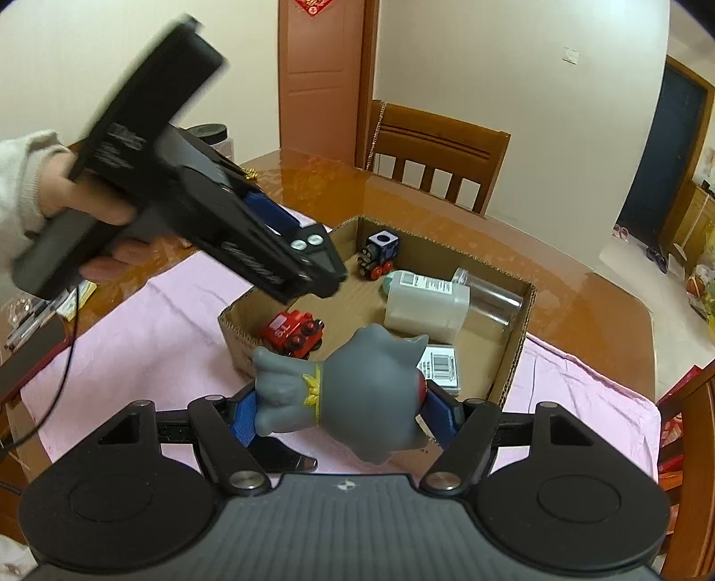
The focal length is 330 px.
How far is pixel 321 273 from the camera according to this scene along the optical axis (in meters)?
0.201

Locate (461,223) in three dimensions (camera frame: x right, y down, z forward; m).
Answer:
(0.194, -0.126, 0.594)

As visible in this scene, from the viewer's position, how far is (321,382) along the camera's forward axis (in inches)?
4.63

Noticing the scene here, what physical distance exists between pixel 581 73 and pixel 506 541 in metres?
2.102

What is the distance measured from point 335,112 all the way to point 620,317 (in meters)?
2.015

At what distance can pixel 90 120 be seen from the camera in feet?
2.466

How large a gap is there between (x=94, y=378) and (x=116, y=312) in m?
0.111

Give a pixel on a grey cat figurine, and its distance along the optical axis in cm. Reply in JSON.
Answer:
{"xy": [353, 393], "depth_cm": 11.3}

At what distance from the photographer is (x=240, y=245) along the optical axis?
0.147 meters

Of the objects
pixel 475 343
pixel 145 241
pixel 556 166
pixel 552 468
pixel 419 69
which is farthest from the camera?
pixel 419 69

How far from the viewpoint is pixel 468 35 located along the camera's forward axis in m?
1.473

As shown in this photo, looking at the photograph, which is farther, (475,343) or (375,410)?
(475,343)

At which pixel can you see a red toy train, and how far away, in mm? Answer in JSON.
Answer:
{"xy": [293, 331], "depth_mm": 322}

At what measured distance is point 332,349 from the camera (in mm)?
344

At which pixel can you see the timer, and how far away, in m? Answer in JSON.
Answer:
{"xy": [443, 368], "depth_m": 0.315}

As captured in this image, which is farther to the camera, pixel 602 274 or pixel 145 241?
pixel 602 274

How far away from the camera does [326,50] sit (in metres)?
1.595

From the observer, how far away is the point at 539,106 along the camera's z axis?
1497 millimetres

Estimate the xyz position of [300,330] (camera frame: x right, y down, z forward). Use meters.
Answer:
(-0.057, 0.039, 0.327)

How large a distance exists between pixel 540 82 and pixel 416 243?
178.0 cm
